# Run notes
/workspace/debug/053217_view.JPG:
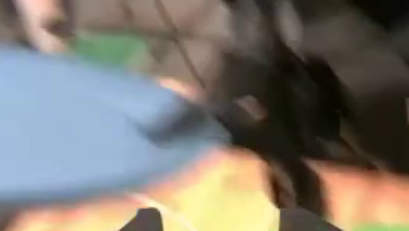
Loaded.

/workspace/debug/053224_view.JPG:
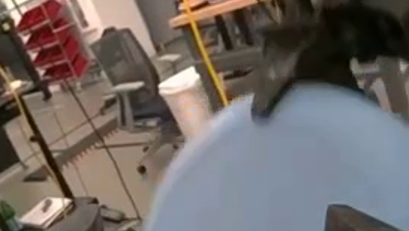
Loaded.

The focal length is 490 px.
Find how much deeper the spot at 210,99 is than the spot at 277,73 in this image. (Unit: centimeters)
Approximately 290.1 centimetres
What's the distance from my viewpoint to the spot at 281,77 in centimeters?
Approximately 35.7 centimetres
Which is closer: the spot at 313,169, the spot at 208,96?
The spot at 313,169
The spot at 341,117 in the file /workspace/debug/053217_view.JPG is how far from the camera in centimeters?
Approximately 28.3 centimetres
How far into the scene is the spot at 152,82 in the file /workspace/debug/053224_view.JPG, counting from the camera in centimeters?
Approximately 348.6 centimetres
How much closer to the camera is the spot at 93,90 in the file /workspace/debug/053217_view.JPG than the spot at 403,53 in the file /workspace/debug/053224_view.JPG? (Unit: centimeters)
4.7 centimetres
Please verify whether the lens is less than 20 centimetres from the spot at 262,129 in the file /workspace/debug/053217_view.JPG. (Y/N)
N
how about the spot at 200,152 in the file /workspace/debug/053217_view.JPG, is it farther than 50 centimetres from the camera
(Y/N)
N
